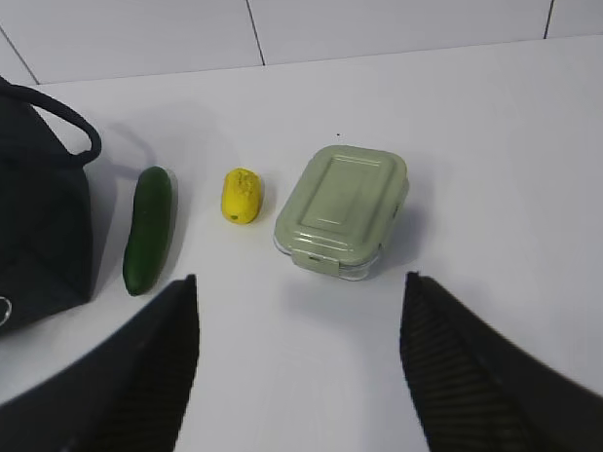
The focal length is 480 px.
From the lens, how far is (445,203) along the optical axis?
1.626 ft

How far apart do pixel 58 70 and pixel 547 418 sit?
89.5 centimetres

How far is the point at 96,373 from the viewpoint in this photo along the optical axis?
0.256 ft

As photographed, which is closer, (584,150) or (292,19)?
(584,150)

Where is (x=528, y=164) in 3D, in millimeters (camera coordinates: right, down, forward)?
(240, -66, 506)

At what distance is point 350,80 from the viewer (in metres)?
0.661

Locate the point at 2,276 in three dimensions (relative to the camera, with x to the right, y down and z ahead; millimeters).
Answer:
(-264, 44, 428)

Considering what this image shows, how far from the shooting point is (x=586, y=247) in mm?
434

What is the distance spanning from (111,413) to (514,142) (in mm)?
542

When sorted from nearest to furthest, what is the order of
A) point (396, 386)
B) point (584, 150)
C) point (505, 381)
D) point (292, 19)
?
point (505, 381) → point (396, 386) → point (584, 150) → point (292, 19)

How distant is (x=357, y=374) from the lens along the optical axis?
0.404 meters

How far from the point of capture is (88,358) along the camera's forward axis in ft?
0.272

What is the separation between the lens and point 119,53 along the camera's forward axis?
0.752 meters

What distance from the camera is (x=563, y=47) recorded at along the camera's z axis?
61.7 centimetres

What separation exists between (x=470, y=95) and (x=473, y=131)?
6.5cm

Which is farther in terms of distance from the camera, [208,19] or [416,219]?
[208,19]

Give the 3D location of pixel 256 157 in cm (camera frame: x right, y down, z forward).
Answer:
(-5.6, -8.6, 59.8)

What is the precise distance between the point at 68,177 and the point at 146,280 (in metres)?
0.130

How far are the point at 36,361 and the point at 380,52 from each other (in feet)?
1.888

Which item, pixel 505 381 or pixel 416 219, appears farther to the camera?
pixel 416 219

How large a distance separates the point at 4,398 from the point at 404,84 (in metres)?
0.570

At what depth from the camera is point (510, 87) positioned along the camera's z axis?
588 millimetres

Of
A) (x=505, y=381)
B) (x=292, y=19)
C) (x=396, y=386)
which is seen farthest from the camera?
(x=292, y=19)
